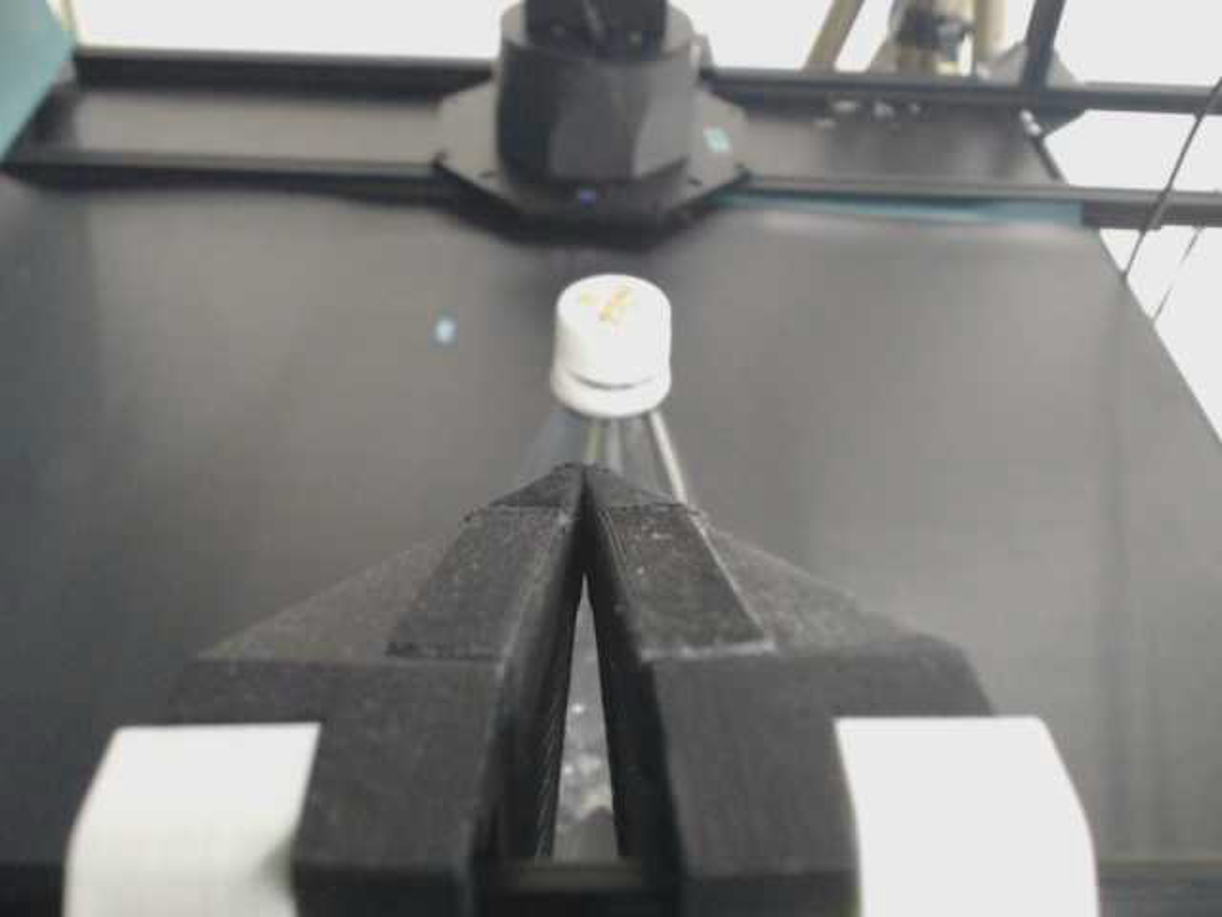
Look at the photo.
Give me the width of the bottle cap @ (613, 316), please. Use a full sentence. The estimated width of the bottle cap @ (613, 316) is 30 millimetres.
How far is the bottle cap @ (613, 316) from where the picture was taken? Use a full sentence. Along the camera's viewing axis, the bottle cap @ (613, 316) is 302 millimetres out.
